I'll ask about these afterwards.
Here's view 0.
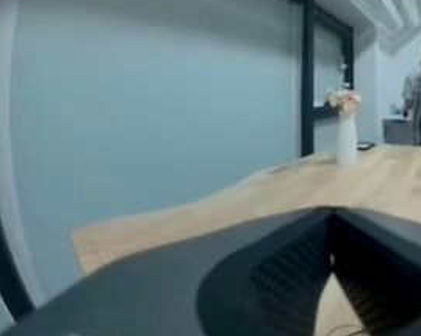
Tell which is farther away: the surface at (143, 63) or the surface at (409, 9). surface at (409, 9)
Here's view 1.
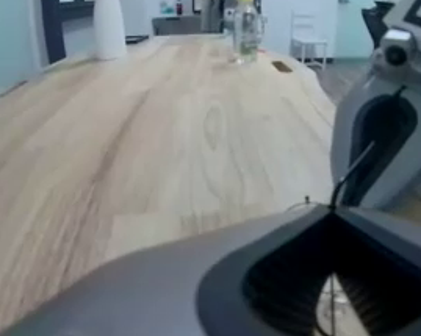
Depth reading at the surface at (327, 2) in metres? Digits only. 2.64
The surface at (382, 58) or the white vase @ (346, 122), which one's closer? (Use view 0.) white vase @ (346, 122)
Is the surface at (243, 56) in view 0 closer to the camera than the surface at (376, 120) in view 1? no
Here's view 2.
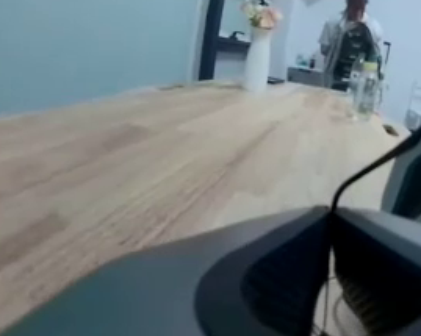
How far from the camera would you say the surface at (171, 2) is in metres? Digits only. 1.15
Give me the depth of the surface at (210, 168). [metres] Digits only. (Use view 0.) 1.29
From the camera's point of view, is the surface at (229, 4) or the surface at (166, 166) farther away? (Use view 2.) surface at (229, 4)
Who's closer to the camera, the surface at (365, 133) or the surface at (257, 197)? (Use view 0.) surface at (257, 197)
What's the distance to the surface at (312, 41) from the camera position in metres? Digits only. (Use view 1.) 2.77
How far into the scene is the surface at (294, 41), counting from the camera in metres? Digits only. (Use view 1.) 2.95
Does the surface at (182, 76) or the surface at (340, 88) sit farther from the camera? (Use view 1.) surface at (340, 88)
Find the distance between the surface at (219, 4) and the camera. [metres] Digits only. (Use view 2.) 1.33
